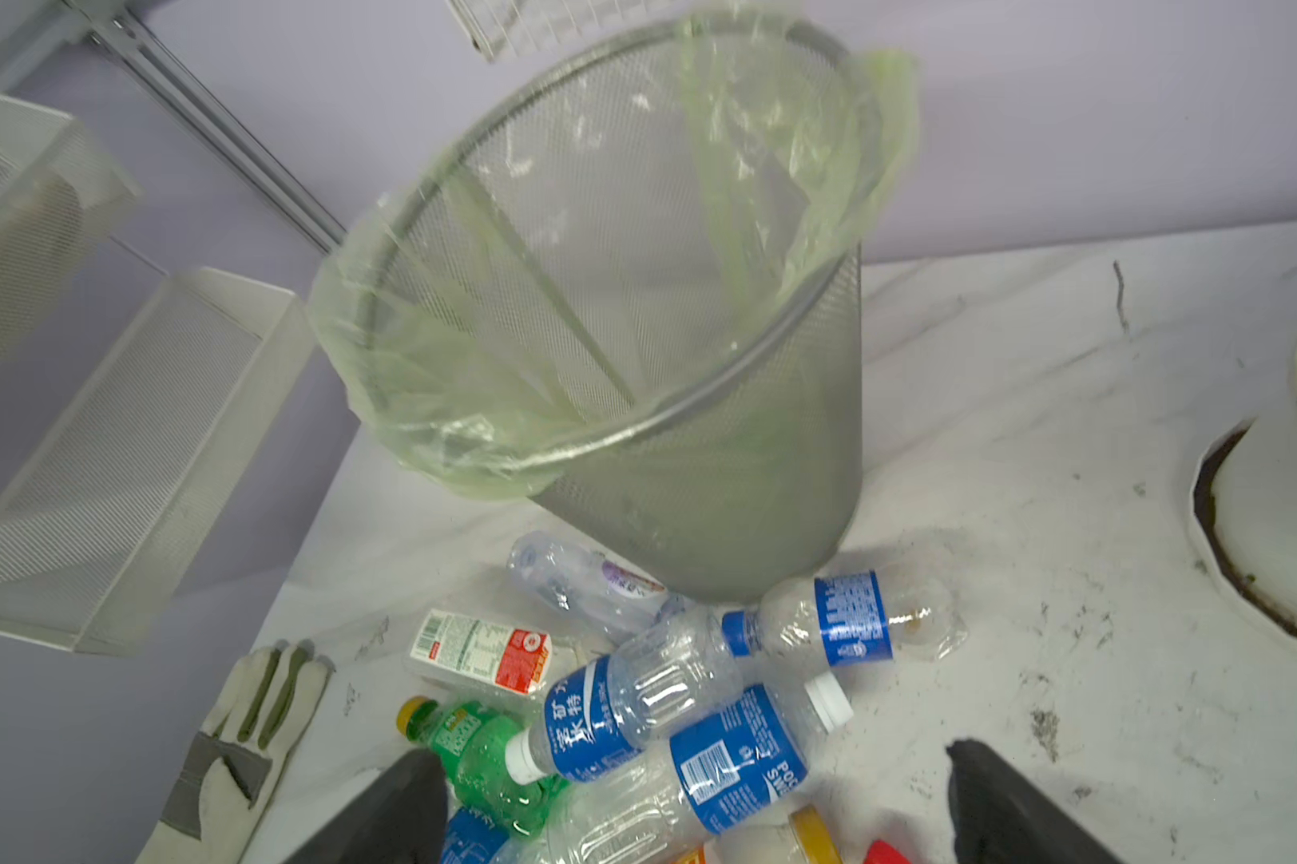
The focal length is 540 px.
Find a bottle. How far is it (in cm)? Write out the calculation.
Position in the image: (466, 733)
Opposite edges: (442, 707), (542, 826)
Size in pixels = √((542 - 442)² + (826 - 707)²) = 155 px
True size ≈ 11.7 cm
Distance = focal length × true size / size in pixels = 540 × 11.7 / 155 = 40.8 cm
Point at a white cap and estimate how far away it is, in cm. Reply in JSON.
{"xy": [823, 690], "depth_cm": 34.7}
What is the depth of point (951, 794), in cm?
9.5
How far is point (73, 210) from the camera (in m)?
0.40
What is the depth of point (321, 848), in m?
0.07
